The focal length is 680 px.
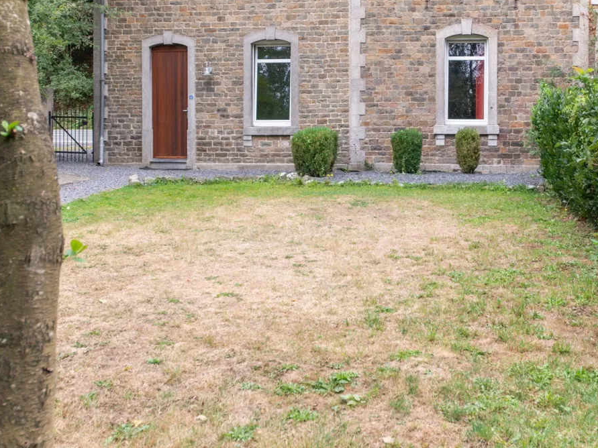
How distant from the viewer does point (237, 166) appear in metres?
14.5

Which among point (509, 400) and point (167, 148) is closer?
point (509, 400)

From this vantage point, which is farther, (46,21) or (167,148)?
(167,148)

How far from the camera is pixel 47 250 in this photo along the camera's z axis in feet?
5.48

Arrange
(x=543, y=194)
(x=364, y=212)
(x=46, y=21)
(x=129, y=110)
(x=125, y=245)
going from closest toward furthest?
1. (x=125, y=245)
2. (x=364, y=212)
3. (x=543, y=194)
4. (x=46, y=21)
5. (x=129, y=110)

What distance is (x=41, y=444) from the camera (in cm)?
176

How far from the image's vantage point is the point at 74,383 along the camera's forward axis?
11.4 ft

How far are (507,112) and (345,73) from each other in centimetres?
337

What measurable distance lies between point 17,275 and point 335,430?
1669 mm

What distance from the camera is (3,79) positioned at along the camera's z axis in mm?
1600

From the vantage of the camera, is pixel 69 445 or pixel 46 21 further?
pixel 46 21

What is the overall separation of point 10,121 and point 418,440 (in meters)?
2.00

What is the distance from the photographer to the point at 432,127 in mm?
13619

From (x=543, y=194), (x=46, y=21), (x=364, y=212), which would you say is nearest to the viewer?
(x=364, y=212)

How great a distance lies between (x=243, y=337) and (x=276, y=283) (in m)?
1.25

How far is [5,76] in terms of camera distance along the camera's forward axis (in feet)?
5.26

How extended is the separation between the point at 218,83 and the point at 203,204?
559 centimetres

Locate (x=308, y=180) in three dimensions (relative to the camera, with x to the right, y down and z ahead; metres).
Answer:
(0.18, -0.79, 12.28)

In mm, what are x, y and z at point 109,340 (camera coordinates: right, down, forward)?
(-1095, 671, 4117)

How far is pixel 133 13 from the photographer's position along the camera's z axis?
47.9 ft

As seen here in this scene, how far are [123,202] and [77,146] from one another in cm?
855

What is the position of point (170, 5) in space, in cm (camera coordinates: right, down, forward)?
(-273, -466, 1446)

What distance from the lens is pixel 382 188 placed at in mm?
11396
